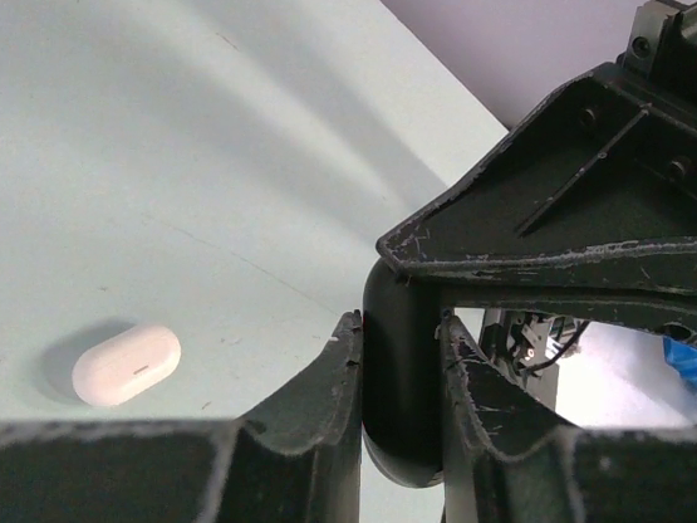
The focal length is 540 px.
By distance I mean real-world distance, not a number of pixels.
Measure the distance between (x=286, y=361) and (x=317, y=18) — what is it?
39.3cm

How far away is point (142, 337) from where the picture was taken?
37.5 centimetres

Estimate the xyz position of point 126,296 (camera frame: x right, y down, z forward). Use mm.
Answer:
(-154, 24, 400)

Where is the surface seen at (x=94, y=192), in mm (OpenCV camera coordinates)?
(-181, -49, 412)

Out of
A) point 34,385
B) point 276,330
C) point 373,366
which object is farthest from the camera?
point 276,330

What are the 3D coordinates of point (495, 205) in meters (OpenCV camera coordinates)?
(0.040, -0.015, 0.144)

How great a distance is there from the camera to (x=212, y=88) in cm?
50.2

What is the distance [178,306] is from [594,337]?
576 mm

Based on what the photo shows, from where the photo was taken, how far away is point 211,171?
47.3cm

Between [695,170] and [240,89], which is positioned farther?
[240,89]

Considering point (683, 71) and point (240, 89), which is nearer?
point (683, 71)

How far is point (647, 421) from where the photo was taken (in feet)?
2.44

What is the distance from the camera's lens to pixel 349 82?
614mm

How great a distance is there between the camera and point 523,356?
2.007 ft

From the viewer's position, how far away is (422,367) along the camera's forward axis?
12.9 cm

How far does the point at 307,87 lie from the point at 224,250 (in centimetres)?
21.7

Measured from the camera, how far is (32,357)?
1.168 feet

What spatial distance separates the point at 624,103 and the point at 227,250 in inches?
14.36

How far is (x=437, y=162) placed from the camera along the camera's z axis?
659 millimetres

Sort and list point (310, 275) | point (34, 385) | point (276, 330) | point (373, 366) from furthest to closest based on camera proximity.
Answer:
point (310, 275) → point (276, 330) → point (34, 385) → point (373, 366)

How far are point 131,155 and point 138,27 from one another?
124mm

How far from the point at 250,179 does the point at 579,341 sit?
0.49 metres

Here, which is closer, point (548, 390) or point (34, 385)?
point (34, 385)
